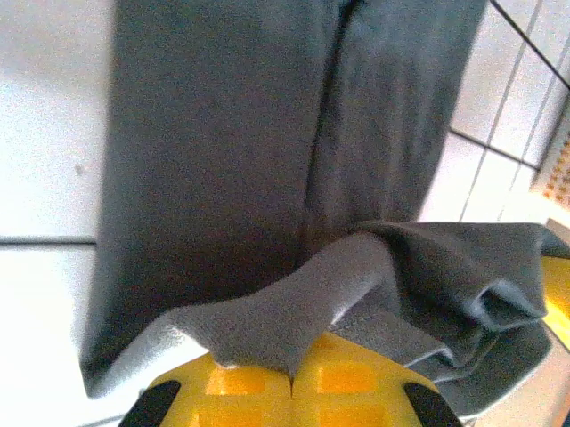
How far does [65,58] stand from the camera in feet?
0.41

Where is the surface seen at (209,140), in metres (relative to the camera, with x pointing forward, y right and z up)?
(0.167, -0.035, 0.035)

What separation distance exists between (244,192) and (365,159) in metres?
0.10

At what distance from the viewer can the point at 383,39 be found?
0.21m

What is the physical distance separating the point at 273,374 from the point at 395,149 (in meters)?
0.22

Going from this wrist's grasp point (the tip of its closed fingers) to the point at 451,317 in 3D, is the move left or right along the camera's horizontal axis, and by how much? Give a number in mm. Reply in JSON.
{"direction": "right", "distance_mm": 81}

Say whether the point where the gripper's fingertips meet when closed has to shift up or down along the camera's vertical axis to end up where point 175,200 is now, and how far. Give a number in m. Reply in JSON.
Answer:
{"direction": "up", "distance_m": 0.041}

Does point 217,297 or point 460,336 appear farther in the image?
point 217,297

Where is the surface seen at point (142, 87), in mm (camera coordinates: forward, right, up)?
(142, -57, 52)

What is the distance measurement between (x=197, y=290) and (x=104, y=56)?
0.386 ft

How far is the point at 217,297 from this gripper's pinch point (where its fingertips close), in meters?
0.11

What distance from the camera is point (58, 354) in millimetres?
156

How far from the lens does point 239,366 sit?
0.07 m

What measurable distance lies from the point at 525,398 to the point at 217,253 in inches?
27.87

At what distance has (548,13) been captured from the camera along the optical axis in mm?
329

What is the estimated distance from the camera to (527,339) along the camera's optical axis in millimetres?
172

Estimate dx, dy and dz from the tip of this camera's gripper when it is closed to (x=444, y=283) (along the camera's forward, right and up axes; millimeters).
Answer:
(69, 74, 3)

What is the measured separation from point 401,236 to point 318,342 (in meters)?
0.11

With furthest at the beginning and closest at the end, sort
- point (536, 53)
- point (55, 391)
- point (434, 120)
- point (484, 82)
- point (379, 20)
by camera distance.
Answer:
point (536, 53)
point (484, 82)
point (434, 120)
point (379, 20)
point (55, 391)

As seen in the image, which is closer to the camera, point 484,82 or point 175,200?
point 175,200

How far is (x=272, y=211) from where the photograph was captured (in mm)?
204

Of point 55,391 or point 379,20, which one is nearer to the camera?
point 55,391

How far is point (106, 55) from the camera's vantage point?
0.13 meters

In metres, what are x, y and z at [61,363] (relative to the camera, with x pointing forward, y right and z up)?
(0.158, -0.101, -0.067)

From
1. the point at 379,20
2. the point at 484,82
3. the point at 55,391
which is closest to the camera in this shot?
the point at 55,391

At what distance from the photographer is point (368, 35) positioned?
0.20m

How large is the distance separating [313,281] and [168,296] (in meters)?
0.11
